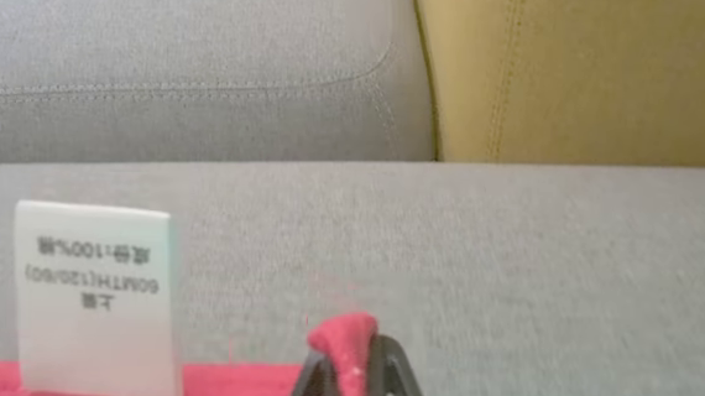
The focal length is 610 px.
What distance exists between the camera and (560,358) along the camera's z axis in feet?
0.602

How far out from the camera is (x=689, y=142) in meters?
0.392

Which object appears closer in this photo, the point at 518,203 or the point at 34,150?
the point at 518,203

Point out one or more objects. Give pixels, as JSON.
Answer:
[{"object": "label", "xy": [98, 301]}]

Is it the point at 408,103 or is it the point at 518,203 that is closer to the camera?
the point at 518,203

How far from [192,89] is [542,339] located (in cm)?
33.0

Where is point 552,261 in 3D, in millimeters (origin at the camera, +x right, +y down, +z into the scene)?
(74, 24, 226)

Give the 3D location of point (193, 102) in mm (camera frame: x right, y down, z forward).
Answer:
(-111, -65, 443)

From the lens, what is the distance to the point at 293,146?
0.450 metres

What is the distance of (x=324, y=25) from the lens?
1.614 ft

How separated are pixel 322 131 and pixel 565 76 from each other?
167 mm

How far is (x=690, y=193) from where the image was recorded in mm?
280

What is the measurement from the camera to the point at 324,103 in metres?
0.452

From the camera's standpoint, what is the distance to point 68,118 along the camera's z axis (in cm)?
44.3

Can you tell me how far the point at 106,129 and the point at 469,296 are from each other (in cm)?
32.8

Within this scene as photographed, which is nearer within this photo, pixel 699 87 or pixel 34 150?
pixel 699 87

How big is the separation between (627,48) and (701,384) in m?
0.237

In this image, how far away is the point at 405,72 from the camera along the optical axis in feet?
1.603
